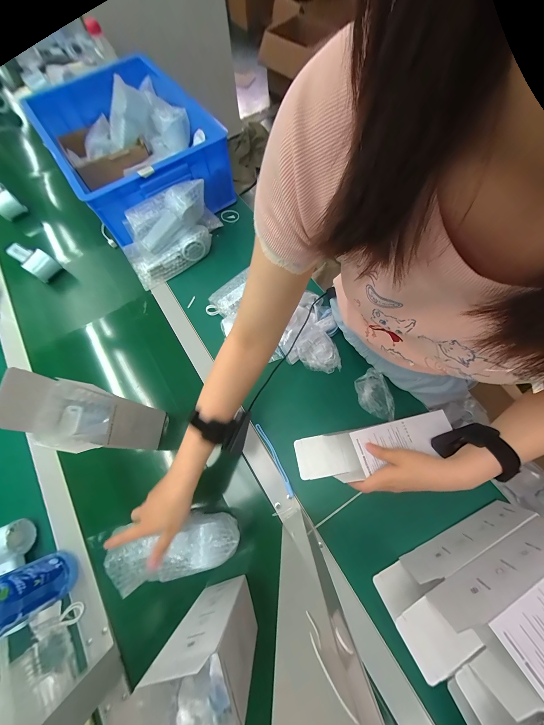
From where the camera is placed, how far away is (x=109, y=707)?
356 mm

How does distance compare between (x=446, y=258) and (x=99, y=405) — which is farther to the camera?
(x=99, y=405)

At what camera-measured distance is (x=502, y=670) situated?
282 mm

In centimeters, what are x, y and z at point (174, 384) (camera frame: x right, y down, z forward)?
(-29.9, 6.7, 77.1)

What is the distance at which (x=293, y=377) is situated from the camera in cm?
51.9

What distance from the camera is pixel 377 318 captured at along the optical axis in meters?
0.258

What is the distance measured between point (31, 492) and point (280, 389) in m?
0.787

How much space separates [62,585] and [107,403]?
298 millimetres

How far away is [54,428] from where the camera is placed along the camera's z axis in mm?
322

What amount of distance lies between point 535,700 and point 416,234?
46.2 cm

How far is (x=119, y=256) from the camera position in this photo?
67.5 cm

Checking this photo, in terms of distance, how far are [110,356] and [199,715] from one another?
0.629 metres

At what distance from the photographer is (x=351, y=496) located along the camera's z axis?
438 mm

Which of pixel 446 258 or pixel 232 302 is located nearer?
pixel 446 258

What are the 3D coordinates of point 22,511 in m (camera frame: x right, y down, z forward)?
(-0.688, 0.412, 0.691)

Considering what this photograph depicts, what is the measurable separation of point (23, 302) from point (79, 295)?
0.379 feet

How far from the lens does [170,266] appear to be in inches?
23.68

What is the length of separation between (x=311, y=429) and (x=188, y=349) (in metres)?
0.431

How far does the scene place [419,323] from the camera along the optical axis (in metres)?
0.226

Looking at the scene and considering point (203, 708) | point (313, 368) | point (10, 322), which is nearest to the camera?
point (203, 708)

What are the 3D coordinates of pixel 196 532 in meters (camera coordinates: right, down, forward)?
(-0.113, 0.256, 0.378)

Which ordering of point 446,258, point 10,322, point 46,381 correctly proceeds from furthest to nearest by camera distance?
point 10,322 > point 46,381 > point 446,258

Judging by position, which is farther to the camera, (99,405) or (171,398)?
(171,398)
